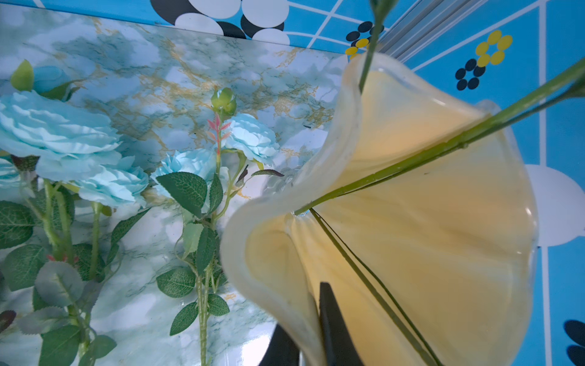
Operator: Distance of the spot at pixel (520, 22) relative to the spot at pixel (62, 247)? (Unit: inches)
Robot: ~19.0 inches
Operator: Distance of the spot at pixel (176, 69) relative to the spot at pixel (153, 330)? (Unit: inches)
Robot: ~11.2 inches
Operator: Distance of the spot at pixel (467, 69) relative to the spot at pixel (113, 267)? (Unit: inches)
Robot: ~18.5 inches
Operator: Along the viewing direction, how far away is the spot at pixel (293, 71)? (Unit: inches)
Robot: Looks like 12.6 inches.
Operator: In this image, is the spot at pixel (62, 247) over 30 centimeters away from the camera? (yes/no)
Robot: No.
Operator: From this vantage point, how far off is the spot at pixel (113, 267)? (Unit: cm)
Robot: 21.7 centimeters, roughly.
